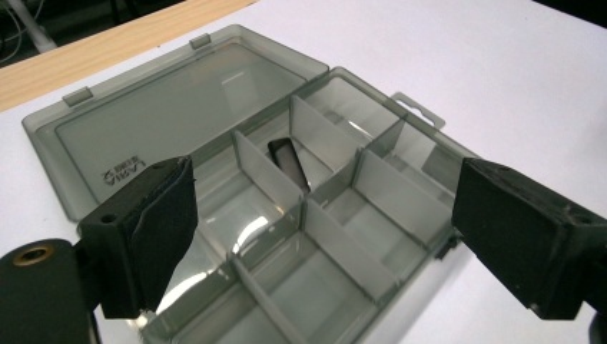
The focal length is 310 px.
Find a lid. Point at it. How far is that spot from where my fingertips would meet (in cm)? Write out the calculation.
Where the fingertips would meet: at (331, 189), depth: about 11.2 cm
Lid: at (135, 121), depth: about 24.0 cm
Ahead = object depth - fingertip depth = 24.0 - 11.2 = 12.8 cm
Right of the fingertips: about -14.1 cm
Down from the fingertips: about -4.6 cm
Total distance = sqrt(ahead^2 + right^2 + down^2) = sqrt(12.8^2 + (-14.1)^2 + (-4.6)^2) = 19.6 cm
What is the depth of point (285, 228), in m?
0.18
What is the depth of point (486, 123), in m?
0.26
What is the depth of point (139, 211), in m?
0.07
